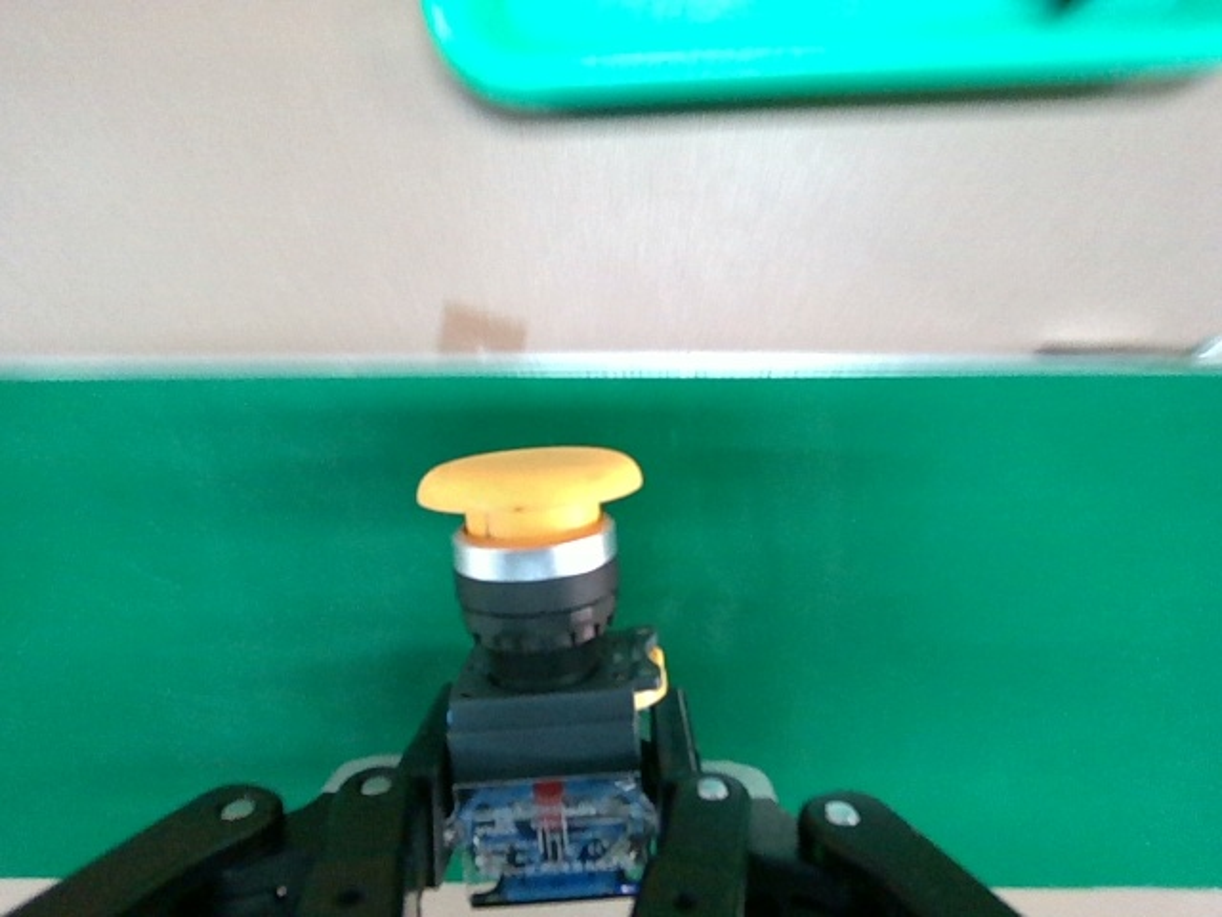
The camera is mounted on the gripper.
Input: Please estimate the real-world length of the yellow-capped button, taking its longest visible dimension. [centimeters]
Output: Roughly 4 centimetres at its longest.
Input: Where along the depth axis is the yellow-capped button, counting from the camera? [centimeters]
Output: The camera is 13 centimetres from the yellow-capped button.
